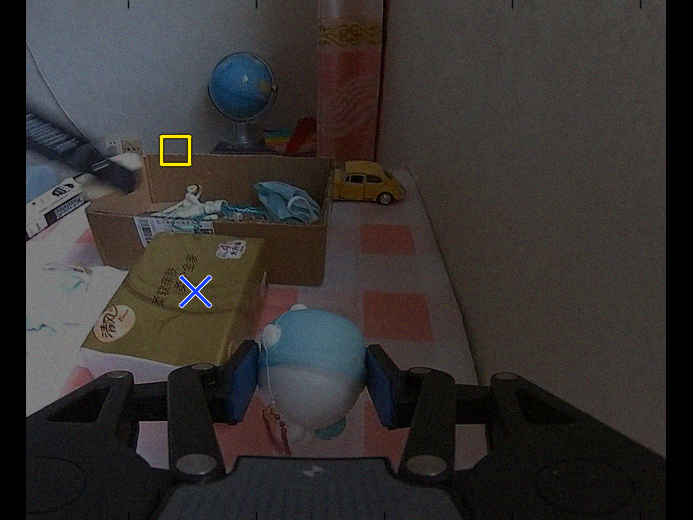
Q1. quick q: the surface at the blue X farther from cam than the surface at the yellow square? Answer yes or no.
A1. no

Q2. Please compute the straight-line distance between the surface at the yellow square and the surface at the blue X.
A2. 126.2 cm

